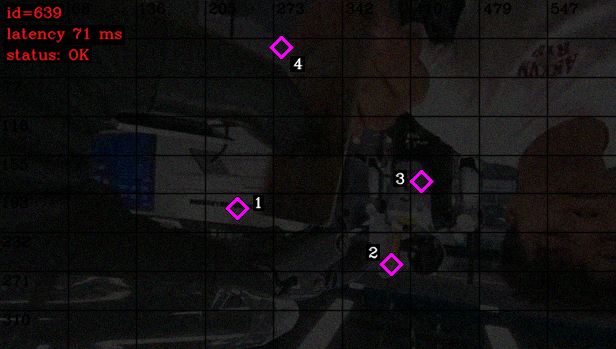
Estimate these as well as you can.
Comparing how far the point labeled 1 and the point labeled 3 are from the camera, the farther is the point labeled 1.
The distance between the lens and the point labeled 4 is 2.81 m.
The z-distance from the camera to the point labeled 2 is 1.76 m.
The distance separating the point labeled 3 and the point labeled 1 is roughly 4.23 m.
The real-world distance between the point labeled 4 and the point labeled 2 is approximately 2.08 m.
